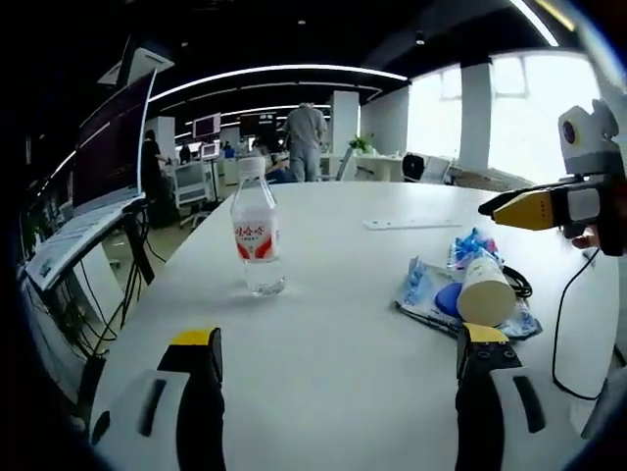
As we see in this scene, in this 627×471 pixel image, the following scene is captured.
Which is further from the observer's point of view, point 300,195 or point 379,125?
point 379,125

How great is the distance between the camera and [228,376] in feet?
0.499

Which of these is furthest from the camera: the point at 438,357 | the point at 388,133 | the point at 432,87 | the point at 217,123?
the point at 388,133

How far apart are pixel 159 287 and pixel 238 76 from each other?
5127 mm

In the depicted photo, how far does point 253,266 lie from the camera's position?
23.3 centimetres

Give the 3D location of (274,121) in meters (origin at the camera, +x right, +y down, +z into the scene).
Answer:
(-0.932, -1.895, 2.800)

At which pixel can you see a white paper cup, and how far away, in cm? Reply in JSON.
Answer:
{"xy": [480, 290], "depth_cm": 17.9}

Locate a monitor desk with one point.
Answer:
(83, 221)

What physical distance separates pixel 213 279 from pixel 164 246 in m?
2.507

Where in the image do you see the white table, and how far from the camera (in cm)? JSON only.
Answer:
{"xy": [333, 324], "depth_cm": 22.7}

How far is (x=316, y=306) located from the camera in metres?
0.253

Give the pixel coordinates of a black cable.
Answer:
(556, 331)

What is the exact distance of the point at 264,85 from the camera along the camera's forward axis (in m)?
3.872

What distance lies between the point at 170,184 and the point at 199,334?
345.3 cm

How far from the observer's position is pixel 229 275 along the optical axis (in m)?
0.304

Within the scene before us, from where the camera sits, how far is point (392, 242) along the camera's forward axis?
16.31 inches

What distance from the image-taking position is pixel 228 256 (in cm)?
35.6

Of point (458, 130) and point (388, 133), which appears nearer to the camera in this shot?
point (458, 130)

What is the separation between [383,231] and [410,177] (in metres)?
2.245

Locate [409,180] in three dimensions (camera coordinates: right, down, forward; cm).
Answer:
(96.5, -76.4, 241.1)

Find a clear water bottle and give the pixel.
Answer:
[257, 238]

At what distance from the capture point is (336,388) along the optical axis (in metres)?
0.153

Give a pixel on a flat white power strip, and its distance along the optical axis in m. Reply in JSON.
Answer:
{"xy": [408, 222], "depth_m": 0.517}
